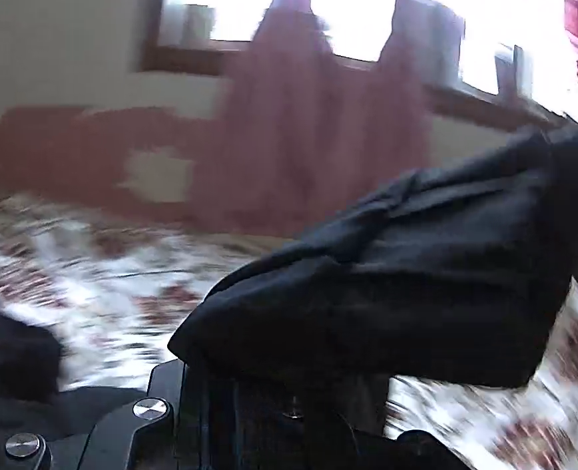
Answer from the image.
measured depth of the spot at (x=499, y=69): 112 centimetres
the spot at (x=164, y=146) distance to camera: 107 centimetres
more distant: the spot at (x=263, y=143) or the spot at (x=140, y=419): The spot at (x=263, y=143)
the spot at (x=162, y=60) camera range: 103 centimetres
straight-line distance the spot at (x=263, y=143) to the spot at (x=499, y=69): 81 centimetres
d(the spot at (x=164, y=146), the spot at (x=432, y=146)): 78 centimetres
